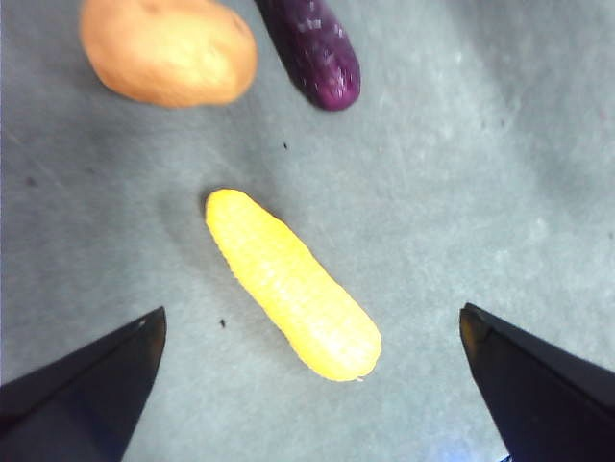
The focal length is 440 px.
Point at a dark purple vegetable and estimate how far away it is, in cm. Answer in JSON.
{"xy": [308, 36], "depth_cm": 27.2}
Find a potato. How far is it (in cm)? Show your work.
Pixel: (171, 53)
Edge pixels: (86, 53), (257, 53)
Span in the image = 257 - 86 = 171 px
Actual span ≈ 8.7 cm
Distance = focal length * actual span / span in the image = 440 * 8.7 / 171 = 22.4 cm
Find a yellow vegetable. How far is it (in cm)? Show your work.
Pixel: (332, 334)
Edge pixels: (208, 196), (367, 373)
Span in the image = sqrt((367 - 208)^2 + (373 - 196)^2) = 238 px
Actual span ≈ 13.0 cm
Distance = focal length * actual span / span in the image = 440 * 13.0 / 238 = 24.0 cm
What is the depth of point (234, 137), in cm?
27.4
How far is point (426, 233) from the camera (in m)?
0.33
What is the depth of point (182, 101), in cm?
24.3
